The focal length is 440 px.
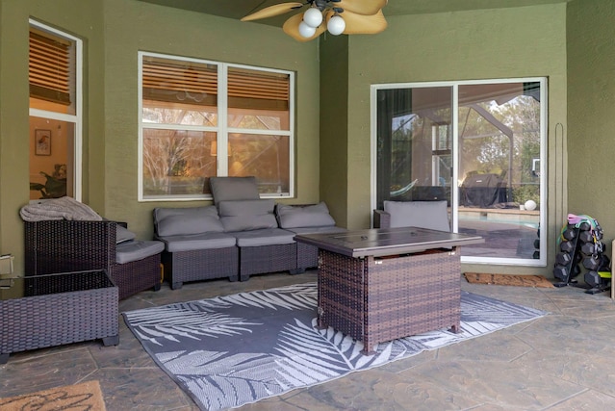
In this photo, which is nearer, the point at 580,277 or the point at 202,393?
the point at 202,393

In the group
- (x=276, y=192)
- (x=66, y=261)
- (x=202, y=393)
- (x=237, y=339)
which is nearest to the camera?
(x=202, y=393)

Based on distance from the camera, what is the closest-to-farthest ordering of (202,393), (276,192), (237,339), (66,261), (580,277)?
1. (202,393)
2. (237,339)
3. (66,261)
4. (580,277)
5. (276,192)

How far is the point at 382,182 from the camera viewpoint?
576cm

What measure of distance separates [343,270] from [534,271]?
10.8 feet

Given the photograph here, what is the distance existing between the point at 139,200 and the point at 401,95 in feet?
11.6

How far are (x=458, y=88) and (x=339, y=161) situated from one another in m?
1.75

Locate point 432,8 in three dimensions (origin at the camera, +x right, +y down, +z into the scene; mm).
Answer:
(1489, -2349, 5220)

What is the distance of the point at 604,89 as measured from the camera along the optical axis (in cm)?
465

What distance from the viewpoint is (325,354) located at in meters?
2.82

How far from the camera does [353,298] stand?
291 centimetres

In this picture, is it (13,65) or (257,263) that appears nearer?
(13,65)

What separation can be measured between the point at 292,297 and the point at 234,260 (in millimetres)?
964

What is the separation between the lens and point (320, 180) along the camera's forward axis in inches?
255

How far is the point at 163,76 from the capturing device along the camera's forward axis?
18.1 ft

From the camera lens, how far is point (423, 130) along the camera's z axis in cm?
557

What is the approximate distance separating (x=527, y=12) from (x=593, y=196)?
88.2 inches

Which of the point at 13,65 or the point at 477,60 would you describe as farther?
the point at 477,60

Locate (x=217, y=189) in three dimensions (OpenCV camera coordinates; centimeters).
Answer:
(-114, -21, 556)

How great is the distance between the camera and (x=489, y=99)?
533 cm

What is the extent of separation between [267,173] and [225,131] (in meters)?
0.83

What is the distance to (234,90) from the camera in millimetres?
5999

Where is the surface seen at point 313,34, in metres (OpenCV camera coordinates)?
(0.05, -1.46, 3.75)
